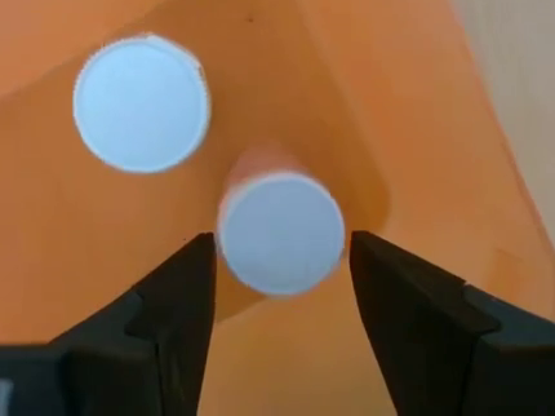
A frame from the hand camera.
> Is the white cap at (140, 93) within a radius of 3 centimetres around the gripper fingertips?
no
